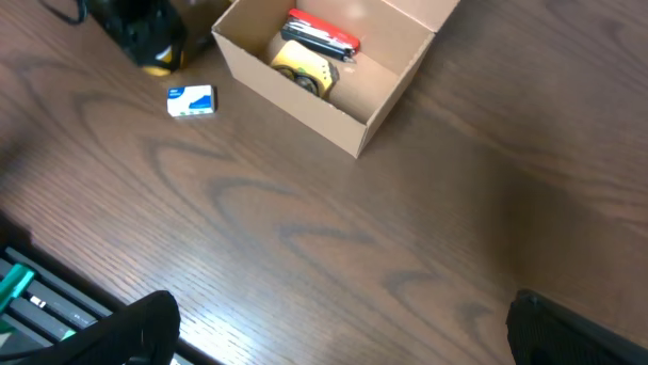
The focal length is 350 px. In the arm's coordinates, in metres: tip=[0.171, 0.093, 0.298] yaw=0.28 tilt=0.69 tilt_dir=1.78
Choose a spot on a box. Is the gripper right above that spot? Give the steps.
Box: at (394, 26)
Spot straight below the gripper: (321, 289)
Gap right in the picture ≈ 0.074 m
Gap up in the picture ≈ 0.287 m
Picture right, in the arm's axes = (cos(yaw), sin(yaw)) = (cos(0.28), sin(0.28)) = (0.961, 0.276)
Picture up, in the arm's axes = (-sin(yaw), cos(yaw)) = (-0.276, 0.961)
Move = gap right × picture right + gap up × picture up = 0.074 × (0.961, 0.276) + 0.287 × (-0.276, 0.961) = (-0.008, 0.296) m
New position = tip + move = (0.171, 0.093) + (-0.008, 0.296) = (0.163, 0.389) m
Distance to move = √((-0.008)² + 0.296²) = 0.296 m
Lined up (within 0.02 m)? 0.296 ≥ 0.02, so no
